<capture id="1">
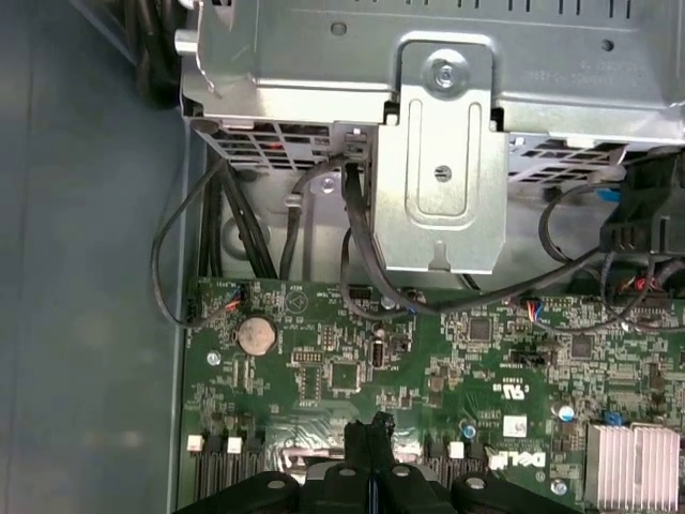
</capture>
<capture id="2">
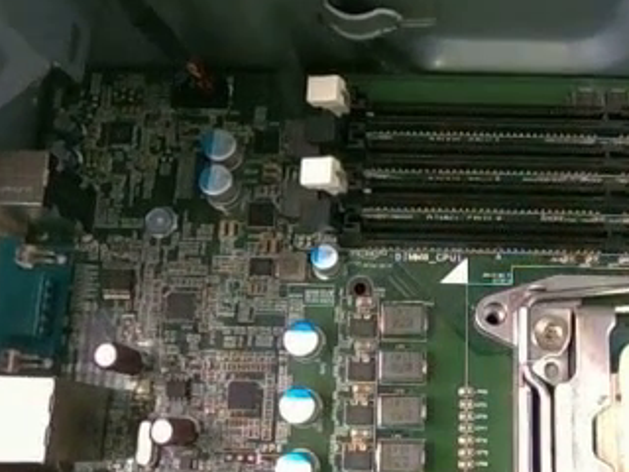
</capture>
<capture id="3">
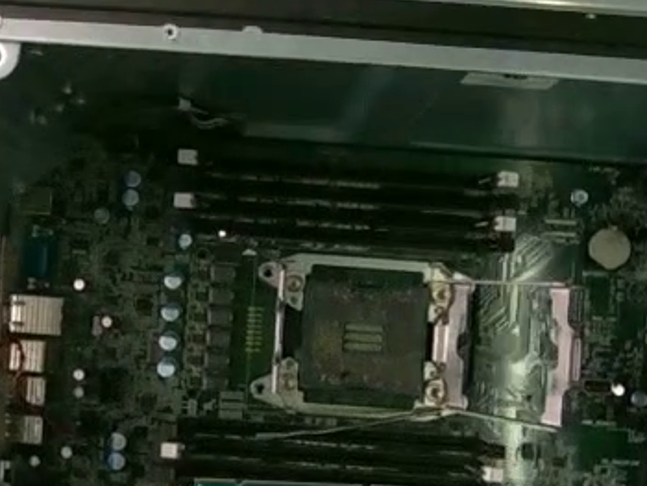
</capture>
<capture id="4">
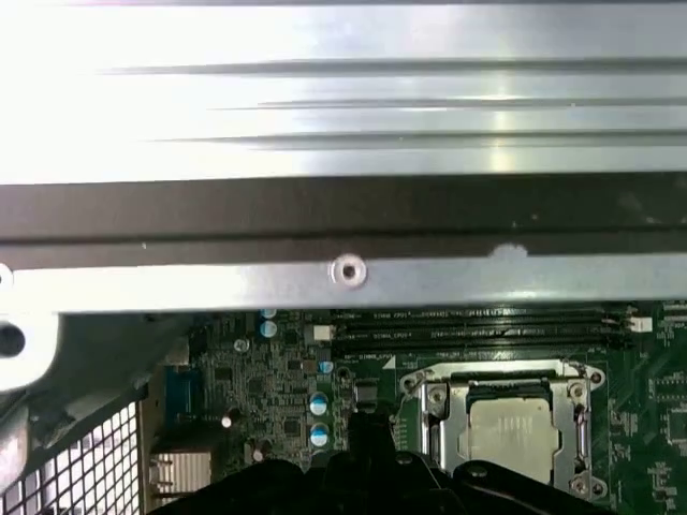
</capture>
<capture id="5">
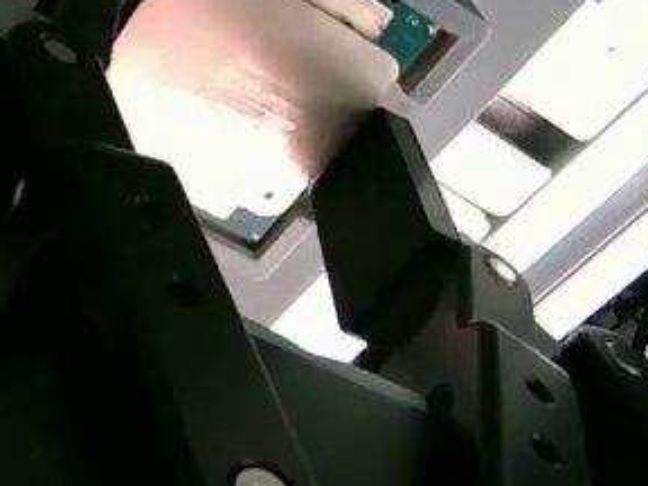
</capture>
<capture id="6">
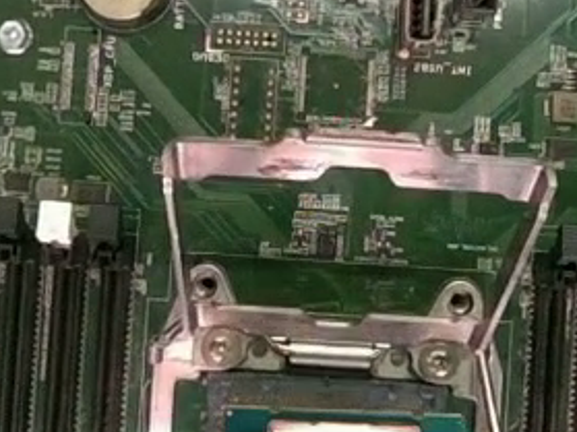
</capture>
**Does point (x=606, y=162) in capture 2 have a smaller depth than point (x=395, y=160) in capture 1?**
no

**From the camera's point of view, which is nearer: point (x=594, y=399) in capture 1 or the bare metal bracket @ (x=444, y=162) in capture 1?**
the bare metal bracket @ (x=444, y=162) in capture 1

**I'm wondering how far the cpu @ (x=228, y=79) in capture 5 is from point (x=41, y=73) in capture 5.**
4.4cm

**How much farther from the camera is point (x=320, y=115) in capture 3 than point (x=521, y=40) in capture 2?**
11.5cm

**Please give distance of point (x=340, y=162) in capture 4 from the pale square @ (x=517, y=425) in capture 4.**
16.1cm

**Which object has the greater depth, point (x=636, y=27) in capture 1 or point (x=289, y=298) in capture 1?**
point (x=289, y=298) in capture 1

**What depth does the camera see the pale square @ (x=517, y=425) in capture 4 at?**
20.4cm

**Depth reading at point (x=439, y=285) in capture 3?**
35.2cm

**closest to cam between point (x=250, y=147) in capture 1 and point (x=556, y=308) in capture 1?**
point (x=250, y=147) in capture 1

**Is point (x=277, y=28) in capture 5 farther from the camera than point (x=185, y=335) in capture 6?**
no

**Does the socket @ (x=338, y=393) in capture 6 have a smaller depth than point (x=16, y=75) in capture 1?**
no

